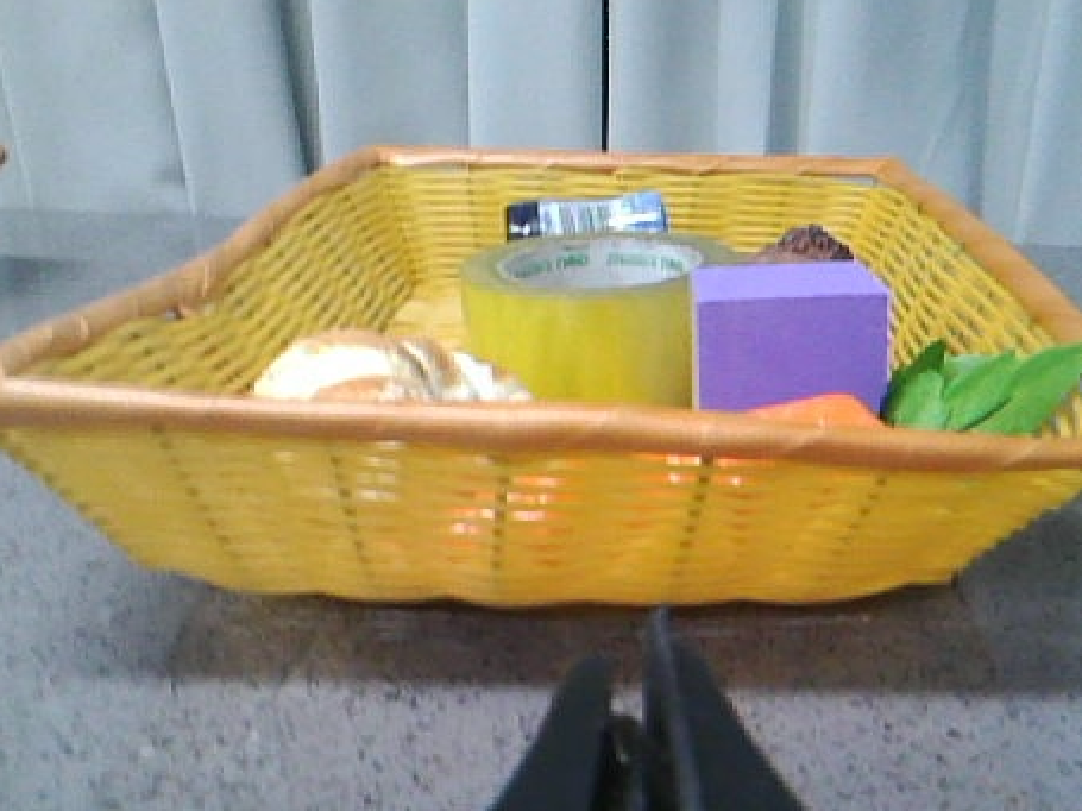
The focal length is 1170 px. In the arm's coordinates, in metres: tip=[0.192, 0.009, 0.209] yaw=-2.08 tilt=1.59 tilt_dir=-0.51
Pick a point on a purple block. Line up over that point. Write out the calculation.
Purple block: pixel (790, 338)
Where the gripper would land: below the picture
Gap right in the picture: about 0.049 m
Gap up in the picture: about 0.250 m
Picture right, in the arm's axes = (cos(yaw), sin(yaw)) = (cos(-2.08), sin(-2.08)) = (-0.487, -0.873)
Picture up, in the arm's axes = (-sin(yaw), cos(yaw)) = (0.873, -0.487)
Move = gap right * picture right + gap up * picture up = 0.049 * (-0.487, -0.873) + 0.250 * (0.873, -0.487) = (0.194, -0.165) m
New position = tip + move = (0.192, 0.009) + (0.194, -0.165) = (0.386, -0.156) m
Distance to move = sqrt(0.194^2 + (-0.165)^2) = 0.255 m
Lined up already (within 0.02 m)? 0.255 >= 0.02, so no
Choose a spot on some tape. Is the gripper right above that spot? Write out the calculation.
Tape: pixel (579, 317)
Where the gripper would land: below the picture
Gap right in the picture: about -0.017 m
Gap up in the picture: about 0.302 m
Picture right, in the arm's axes = (cos(yaw), sin(yaw)) = (cos(-2.08), sin(-2.08)) = (-0.487, -0.873)
Picture up, in the arm's axes = (-sin(yaw), cos(yaw)) = (0.873, -0.487)
Move = gap right * picture right + gap up * picture up = -0.017 * (-0.487, -0.873) + 0.302 * (0.873, -0.487) = (0.272, -0.132) m
New position = tip + move = (0.192, 0.009) + (0.272, -0.132) = (0.464, -0.123) m
Distance to move = sqrt(0.272^2 + (-0.132)^2) = 0.302 m
Lined up (within 0.02 m)? 0.302 >= 0.02, so no
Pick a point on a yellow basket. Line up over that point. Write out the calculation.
Yellow basket: pixel (555, 507)
Where the gripper would land: below the picture
Gap right in the picture: about -0.018 m
Gap up in the picture: about 0.149 m
Picture right, in the arm's axes = (cos(yaw), sin(yaw)) = (cos(-2.08), sin(-2.08)) = (-0.487, -0.873)
Picture up, in the arm's axes = (-sin(yaw), cos(yaw)) = (0.873, -0.487)
Move = gap right * picture right + gap up * picture up = -0.018 * (-0.487, -0.873) + 0.149 * (0.873, -0.487) = (0.139, -0.057) m
New position = tip + move = (0.192, 0.009) + (0.139, -0.057) = (0.331, -0.048) m
Distance to move = sqrt(0.139^2 + (-0.057)^2) = 0.150 m
Lined up already (within 0.02 m)? 0.150 >= 0.02, so no
